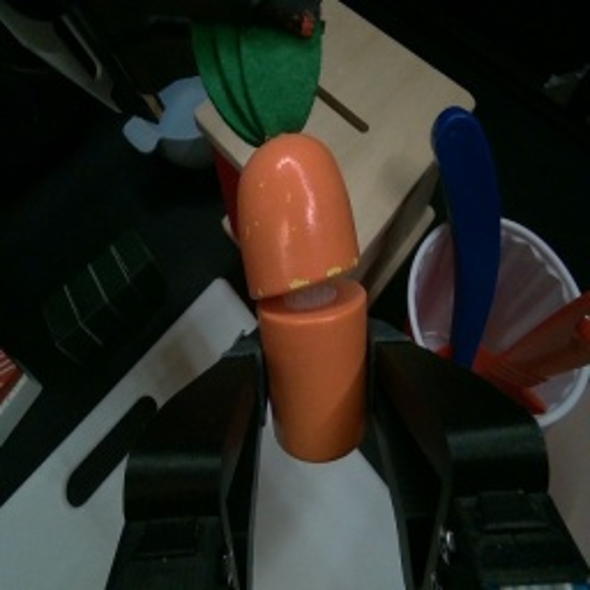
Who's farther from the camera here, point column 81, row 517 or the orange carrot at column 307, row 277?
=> point column 81, row 517
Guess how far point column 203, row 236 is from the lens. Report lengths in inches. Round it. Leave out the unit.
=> 14
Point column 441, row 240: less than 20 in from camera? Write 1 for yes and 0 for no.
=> 1
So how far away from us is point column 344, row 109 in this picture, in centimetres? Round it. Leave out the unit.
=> 26
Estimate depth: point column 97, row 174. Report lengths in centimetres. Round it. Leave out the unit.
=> 40
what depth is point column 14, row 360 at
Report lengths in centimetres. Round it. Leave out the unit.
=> 30
